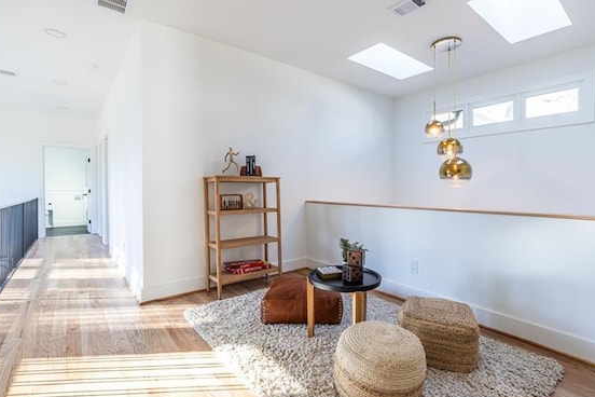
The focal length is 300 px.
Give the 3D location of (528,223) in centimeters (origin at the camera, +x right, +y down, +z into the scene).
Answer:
(183, 20, 227)

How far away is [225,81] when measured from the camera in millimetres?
3661

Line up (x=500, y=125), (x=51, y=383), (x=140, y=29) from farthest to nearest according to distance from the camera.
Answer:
1. (x=500, y=125)
2. (x=140, y=29)
3. (x=51, y=383)

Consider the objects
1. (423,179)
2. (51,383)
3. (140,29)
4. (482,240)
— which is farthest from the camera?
(423,179)

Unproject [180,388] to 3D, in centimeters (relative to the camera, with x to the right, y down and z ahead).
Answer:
(-69, 113, 185)

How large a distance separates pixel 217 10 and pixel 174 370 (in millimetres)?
3070

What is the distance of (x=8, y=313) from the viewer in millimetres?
2979

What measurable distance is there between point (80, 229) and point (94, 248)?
3.59 meters

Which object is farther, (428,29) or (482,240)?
(428,29)

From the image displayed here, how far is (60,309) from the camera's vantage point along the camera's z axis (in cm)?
306

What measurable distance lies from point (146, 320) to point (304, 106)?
3312 mm

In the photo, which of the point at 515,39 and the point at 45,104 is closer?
the point at 515,39

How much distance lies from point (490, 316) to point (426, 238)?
838 millimetres

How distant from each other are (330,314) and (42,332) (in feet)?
7.69

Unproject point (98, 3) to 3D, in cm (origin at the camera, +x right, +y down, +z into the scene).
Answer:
(-180, -177, 282)

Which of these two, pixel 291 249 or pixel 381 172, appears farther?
pixel 381 172

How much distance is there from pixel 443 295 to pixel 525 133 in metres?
2.88

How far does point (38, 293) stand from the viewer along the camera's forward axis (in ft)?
11.5

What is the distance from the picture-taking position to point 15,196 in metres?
6.63

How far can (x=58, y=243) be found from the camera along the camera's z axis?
6.44m

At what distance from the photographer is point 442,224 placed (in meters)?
2.81

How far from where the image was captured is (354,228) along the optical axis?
12.2 feet

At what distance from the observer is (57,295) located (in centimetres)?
345
